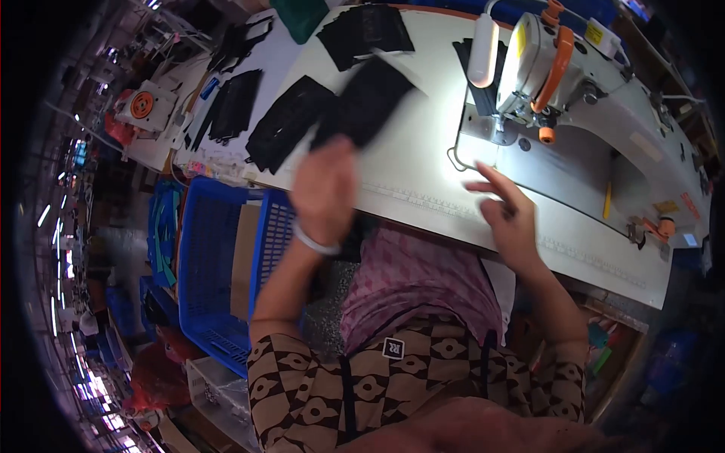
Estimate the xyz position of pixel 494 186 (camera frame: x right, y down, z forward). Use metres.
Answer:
(0.141, -0.050, 0.246)

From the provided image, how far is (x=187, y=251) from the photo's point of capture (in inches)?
25.19

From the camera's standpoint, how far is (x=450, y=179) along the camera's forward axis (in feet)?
1.110

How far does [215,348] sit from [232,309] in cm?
24.1

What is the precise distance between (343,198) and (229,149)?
1.373 feet

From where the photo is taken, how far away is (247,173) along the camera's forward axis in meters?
0.414

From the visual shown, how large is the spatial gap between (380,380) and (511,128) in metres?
0.419

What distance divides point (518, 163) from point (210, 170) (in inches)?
27.20

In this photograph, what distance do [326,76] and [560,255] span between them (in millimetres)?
542

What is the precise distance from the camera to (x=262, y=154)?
1.292 ft

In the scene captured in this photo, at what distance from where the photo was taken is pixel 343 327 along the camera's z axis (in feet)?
1.760

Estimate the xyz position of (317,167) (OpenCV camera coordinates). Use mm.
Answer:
(-62, -67, 241)

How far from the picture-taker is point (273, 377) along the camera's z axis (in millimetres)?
204

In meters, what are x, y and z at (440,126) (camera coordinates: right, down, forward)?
(0.106, -0.165, 0.338)

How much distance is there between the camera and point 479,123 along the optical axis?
330 millimetres

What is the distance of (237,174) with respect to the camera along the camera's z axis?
17.95 inches

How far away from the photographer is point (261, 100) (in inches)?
18.37
